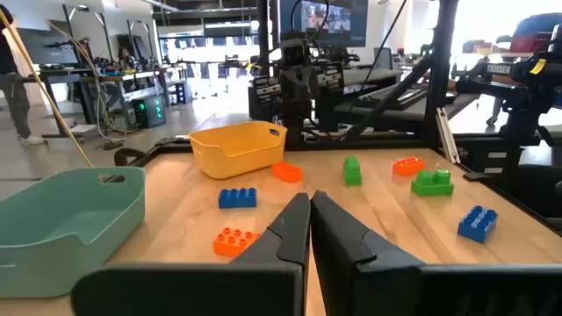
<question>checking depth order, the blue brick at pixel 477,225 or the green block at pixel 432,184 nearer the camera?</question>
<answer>The blue brick.</answer>
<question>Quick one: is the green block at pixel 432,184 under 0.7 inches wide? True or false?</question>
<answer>False.</answer>
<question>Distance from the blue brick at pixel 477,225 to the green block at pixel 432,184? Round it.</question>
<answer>~5 inches.</answer>
